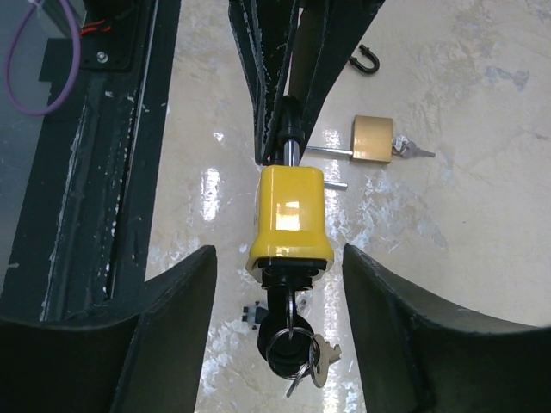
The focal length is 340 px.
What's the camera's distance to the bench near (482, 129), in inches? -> 16.3 inches.
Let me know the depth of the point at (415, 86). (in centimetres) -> 43.1 centimetres.
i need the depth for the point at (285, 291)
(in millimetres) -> 115 millimetres.
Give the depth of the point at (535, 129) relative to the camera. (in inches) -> 16.3 inches.
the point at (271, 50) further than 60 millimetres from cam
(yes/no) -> Yes.
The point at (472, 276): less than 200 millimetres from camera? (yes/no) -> No.
